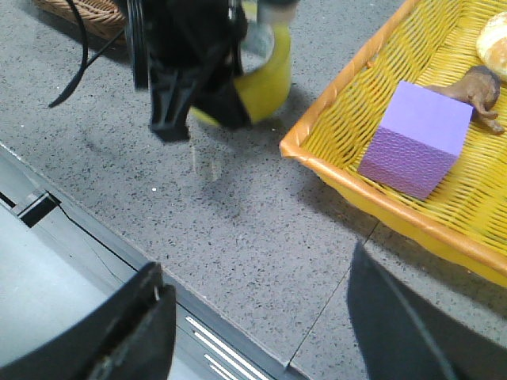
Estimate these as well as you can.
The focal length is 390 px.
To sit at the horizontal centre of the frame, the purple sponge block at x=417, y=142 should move left.
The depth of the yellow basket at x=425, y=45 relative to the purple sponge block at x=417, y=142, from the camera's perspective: farther.
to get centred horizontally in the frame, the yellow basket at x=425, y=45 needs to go left.
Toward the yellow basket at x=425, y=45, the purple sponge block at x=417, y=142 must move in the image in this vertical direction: up.
